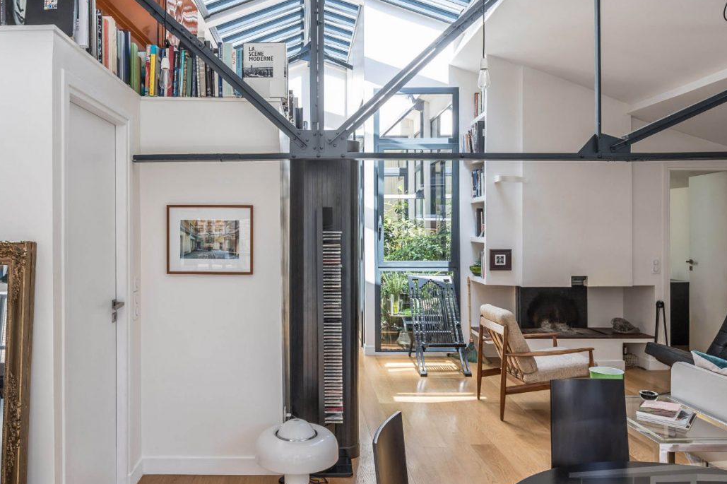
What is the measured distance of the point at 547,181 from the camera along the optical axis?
5.76 m

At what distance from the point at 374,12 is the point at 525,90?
5.88 ft

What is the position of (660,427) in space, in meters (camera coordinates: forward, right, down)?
(2.59, 1.28, 0.81)

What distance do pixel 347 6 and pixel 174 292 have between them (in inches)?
176

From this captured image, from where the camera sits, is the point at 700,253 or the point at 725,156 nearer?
the point at 725,156

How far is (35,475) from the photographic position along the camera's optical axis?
199cm

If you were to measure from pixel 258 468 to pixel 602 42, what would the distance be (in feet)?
13.3

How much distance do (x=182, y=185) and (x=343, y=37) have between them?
4.98 metres

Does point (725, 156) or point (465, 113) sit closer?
point (725, 156)

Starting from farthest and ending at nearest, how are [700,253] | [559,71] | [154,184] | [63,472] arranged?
[700,253] > [559,71] > [154,184] > [63,472]

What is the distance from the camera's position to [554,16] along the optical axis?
4.55m

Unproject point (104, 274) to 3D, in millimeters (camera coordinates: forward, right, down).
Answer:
(2657, -1333, 167)

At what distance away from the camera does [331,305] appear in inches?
126

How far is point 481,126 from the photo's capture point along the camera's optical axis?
19.3 ft

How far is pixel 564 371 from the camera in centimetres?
449

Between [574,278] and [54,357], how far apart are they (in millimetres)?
5059

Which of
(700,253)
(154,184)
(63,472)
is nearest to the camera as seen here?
(63,472)

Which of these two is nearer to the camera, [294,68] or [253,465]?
[253,465]

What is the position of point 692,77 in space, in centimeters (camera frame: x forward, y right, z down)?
(481, 263, -134)

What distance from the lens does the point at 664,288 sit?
5958 millimetres

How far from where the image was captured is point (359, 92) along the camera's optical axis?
676 centimetres

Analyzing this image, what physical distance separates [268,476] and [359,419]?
1260 mm

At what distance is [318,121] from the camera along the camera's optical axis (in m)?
3.04
